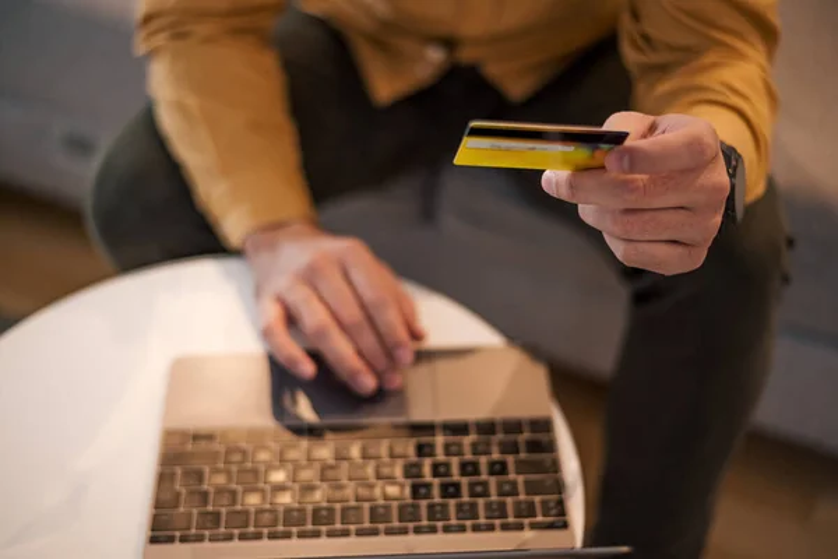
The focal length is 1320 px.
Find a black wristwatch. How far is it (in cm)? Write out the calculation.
Pixel: (735, 185)
Edge pixels: (732, 146), (735, 222)
Size in the image = √((735 − 732)² + (222 − 146)²) = 76 px
Actual size ≈ 4.5 cm
Distance = focal length × actual size / size in the image = 1320 × 4.5 / 76 = 78.2 cm
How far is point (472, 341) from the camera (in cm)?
91.8
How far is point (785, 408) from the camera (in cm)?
118.7
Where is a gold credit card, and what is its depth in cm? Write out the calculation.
Pixel: (535, 146)
Edge pixels: (460, 146), (622, 144)
Size in the image = √((622 − 460)² + (146 − 144)²) = 162 px
Actual size ≈ 8.0 cm
Distance = focal length × actual size / size in the image = 1320 × 8.0 / 162 = 65.2 cm
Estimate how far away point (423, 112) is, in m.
1.048
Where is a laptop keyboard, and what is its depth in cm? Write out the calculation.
Pixel: (356, 482)
Edge pixels: (155, 494), (557, 474)
Size in the image = √((557 − 155)² + (494 − 474)²) = 402 px
Actual size ≈ 25.3 cm
Distance = focal length × actual size / size in the image = 1320 × 25.3 / 402 = 83.1 cm
